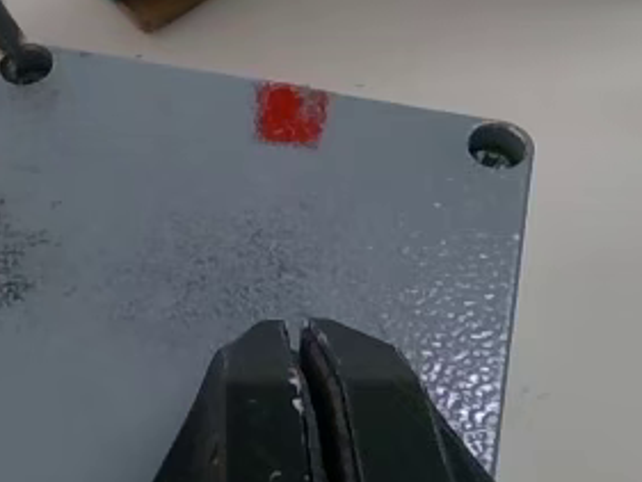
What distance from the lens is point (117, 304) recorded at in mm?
106

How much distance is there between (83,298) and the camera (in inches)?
4.15

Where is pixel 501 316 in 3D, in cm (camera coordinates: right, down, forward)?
(2.1, 0.9, 10.8)

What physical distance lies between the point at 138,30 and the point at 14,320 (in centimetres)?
12.6

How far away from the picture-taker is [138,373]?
10.0 centimetres

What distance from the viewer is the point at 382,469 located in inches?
2.68

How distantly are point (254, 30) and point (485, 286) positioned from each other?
12.7 cm

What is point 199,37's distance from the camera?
0.215 meters

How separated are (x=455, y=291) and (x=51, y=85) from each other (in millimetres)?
61

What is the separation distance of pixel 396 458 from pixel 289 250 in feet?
0.150

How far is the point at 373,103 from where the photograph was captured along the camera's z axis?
125mm

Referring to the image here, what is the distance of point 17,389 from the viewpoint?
9.8cm

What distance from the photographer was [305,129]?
0.404 ft

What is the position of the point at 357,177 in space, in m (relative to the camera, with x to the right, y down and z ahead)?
(0.004, -0.008, 0.118)

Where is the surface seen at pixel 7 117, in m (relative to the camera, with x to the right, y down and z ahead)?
(-0.042, -0.017, 0.118)

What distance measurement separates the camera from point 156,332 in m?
0.104
